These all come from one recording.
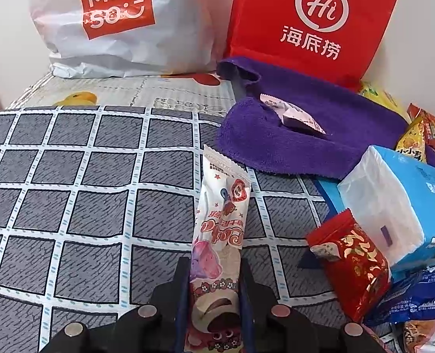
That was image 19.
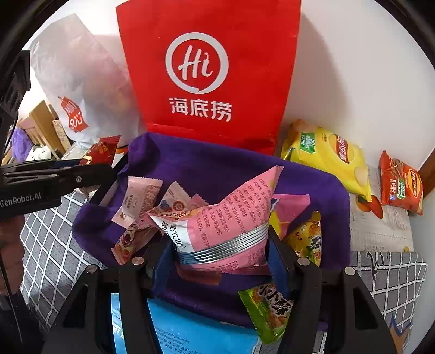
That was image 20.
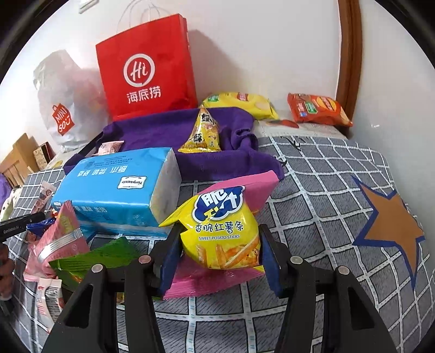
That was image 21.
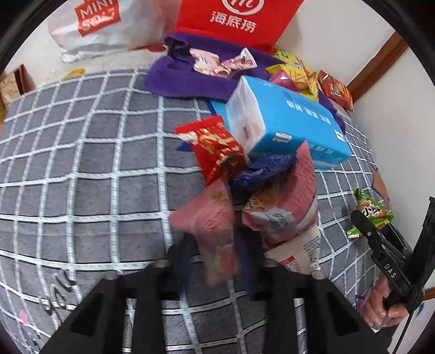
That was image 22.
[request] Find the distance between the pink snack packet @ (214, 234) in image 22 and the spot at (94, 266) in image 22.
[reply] around 9.3 cm
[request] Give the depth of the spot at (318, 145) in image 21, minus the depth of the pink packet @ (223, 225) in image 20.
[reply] 17.9 cm
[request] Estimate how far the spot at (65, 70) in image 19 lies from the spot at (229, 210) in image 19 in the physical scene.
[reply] around 31.4 cm
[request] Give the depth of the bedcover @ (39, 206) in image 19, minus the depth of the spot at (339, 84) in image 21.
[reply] -23.9 cm
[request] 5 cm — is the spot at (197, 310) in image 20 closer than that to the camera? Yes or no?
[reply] no
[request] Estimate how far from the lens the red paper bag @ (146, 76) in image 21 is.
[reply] around 29.3 cm
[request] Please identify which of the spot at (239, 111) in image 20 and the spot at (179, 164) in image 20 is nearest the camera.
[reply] the spot at (239, 111) in image 20
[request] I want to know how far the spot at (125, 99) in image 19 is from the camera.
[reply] around 23.9 cm
